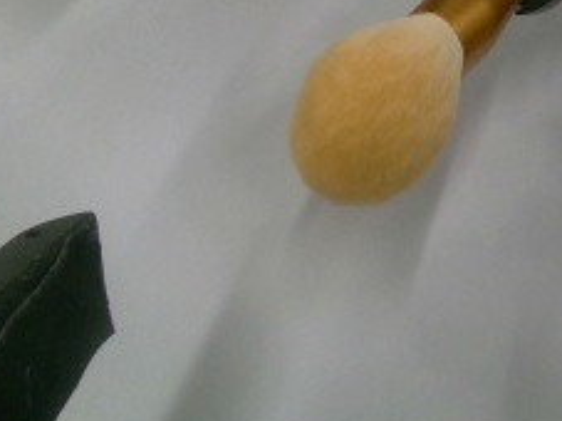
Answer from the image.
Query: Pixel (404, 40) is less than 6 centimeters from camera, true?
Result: No
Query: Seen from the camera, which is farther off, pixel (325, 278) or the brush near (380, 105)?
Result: Pixel (325, 278)
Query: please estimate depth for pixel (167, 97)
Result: Approximately 0.202 meters
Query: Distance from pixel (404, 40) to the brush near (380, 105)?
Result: Approximately 0.019 meters
